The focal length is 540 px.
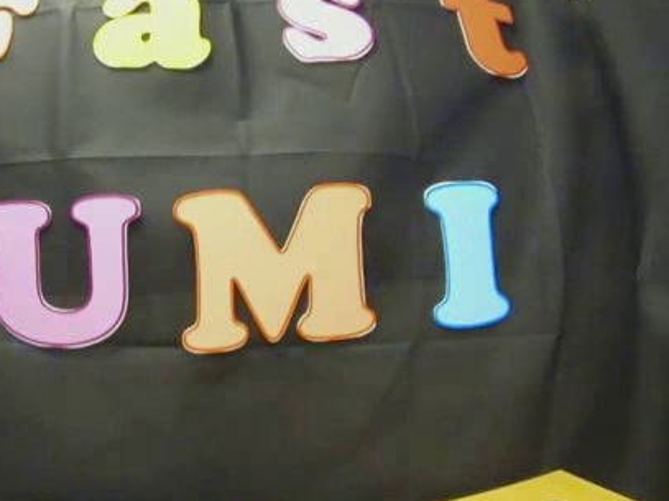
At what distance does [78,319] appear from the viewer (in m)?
0.770

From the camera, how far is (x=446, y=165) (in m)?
0.946

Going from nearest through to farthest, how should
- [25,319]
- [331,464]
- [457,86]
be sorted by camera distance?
1. [25,319]
2. [331,464]
3. [457,86]

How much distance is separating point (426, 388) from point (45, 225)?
746 mm

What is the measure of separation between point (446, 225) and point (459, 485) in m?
0.540

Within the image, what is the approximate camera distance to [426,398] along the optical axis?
90.3cm

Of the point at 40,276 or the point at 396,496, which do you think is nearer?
the point at 40,276

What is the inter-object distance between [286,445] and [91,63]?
2.835 ft

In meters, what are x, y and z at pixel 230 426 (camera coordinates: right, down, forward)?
(-0.154, 0.329, 0.811)

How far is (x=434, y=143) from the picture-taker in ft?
3.098

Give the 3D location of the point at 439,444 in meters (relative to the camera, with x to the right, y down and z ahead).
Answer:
(0.227, 0.384, 0.905)

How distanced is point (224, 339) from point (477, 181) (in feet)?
1.848

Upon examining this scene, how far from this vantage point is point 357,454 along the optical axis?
2.823 ft

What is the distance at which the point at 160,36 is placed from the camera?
884mm

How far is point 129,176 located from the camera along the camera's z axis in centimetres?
82.3

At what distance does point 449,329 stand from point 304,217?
0.343m

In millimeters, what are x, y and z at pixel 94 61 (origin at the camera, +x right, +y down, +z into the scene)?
(-419, -418, 855)

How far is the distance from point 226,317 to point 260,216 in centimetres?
19.7

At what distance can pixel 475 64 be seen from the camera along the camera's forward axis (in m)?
0.983

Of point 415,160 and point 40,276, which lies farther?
point 415,160

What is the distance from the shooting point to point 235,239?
2.745 feet

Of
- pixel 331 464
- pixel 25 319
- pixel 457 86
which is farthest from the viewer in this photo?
pixel 457 86

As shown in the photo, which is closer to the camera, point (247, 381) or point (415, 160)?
point (247, 381)
